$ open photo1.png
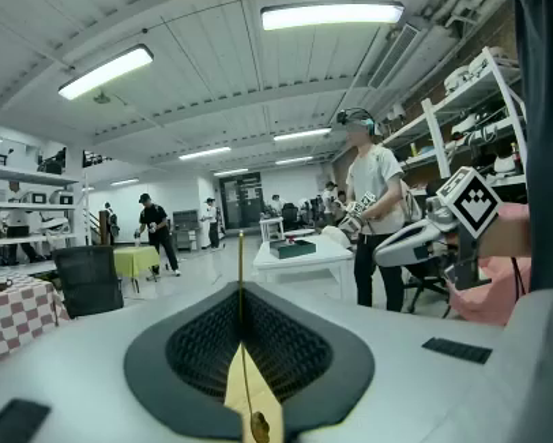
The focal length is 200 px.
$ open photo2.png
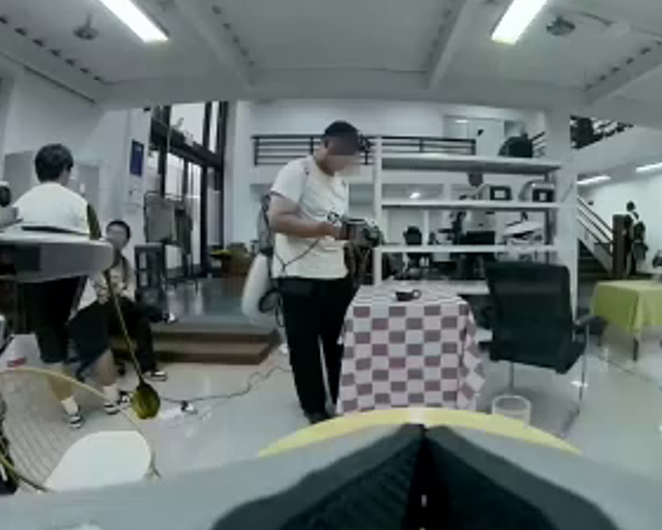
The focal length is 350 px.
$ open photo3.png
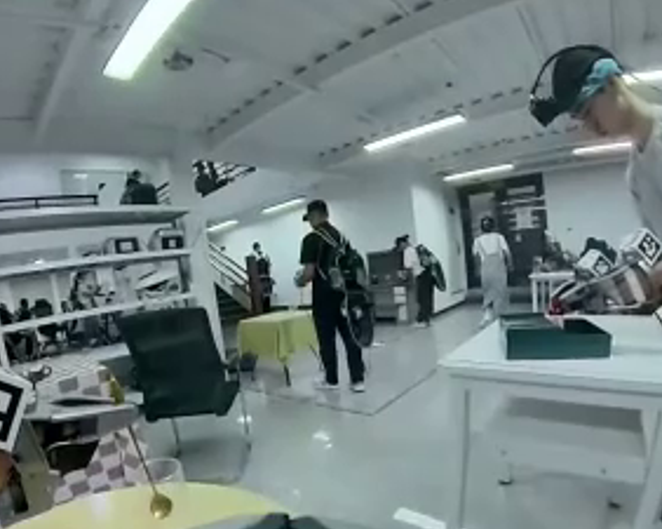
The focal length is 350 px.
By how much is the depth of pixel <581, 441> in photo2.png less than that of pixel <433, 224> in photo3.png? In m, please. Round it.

4.5 m

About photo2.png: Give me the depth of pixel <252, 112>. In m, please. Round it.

5.5 m

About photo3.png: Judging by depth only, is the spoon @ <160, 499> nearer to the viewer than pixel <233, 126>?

yes

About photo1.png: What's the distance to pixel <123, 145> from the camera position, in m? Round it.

3.7 m

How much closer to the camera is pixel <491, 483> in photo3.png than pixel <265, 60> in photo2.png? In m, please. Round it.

2.0 m

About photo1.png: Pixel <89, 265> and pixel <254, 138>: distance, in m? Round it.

4.5 m

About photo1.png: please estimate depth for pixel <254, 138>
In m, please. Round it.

4.9 m

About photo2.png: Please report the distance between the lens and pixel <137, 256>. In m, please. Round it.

5.1 m

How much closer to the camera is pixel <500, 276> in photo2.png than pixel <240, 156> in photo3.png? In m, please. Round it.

2.9 m

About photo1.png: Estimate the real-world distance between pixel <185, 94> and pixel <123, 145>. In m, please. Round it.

2.5 m

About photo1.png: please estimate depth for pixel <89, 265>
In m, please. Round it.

1.2 m

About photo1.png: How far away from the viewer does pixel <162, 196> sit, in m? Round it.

4.7 m

